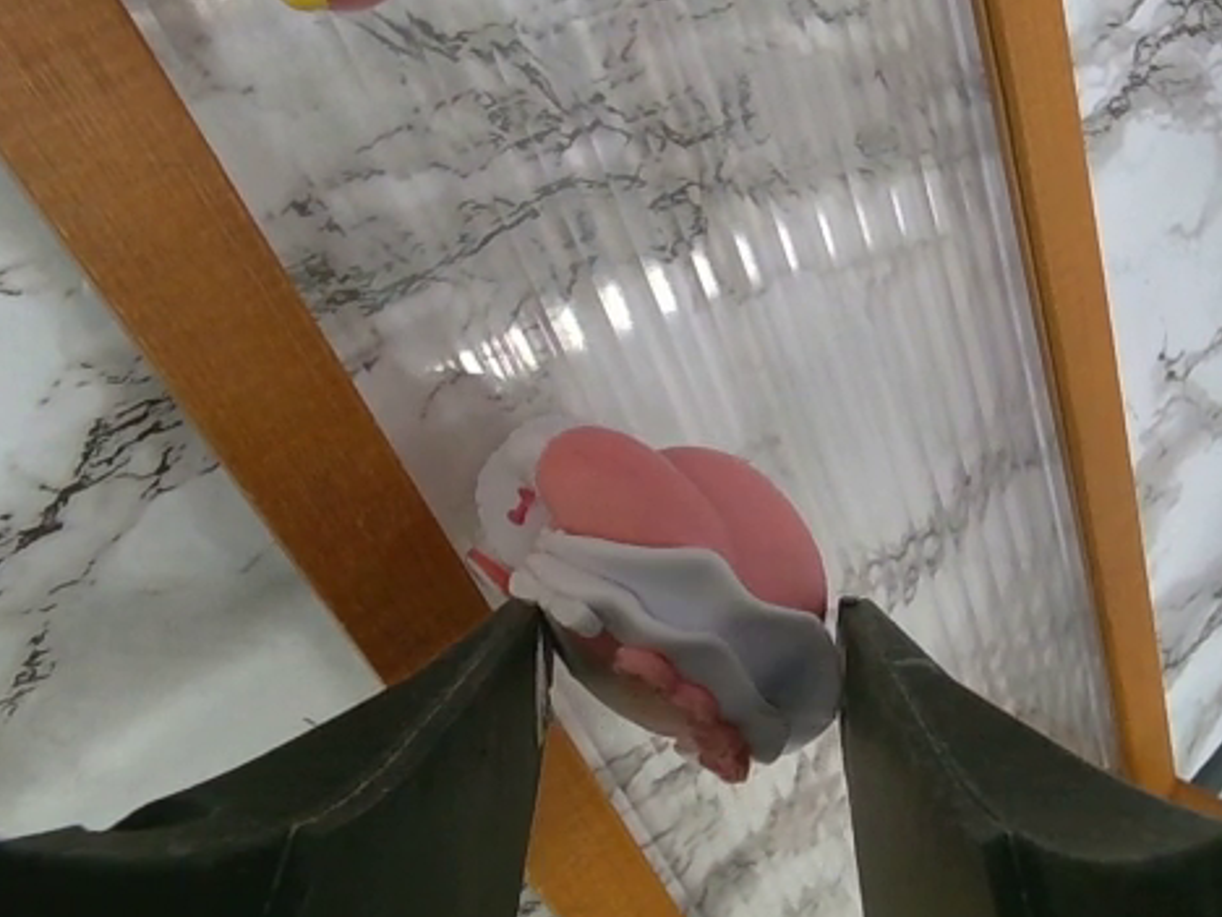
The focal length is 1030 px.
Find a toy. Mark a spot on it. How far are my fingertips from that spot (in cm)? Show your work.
Where the fingertips would meet: at (691, 617), depth ≈ 14.9 cm
Toy: at (672, 573), depth ≈ 12.3 cm
Ahead = object depth − fingertip depth = 12.3 − 14.9 = -2.6 cm
Right of the fingertips ≈ -0.1 cm
Down from the fingertips ≈ -0.9 cm
Distance = √(ahead² + right² + down²) = √((-2.6)² + (-0.1)² + (-0.9)²) = 2.8 cm
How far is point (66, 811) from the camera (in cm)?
15.3
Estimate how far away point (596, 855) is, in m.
0.190
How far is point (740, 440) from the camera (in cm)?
21.7
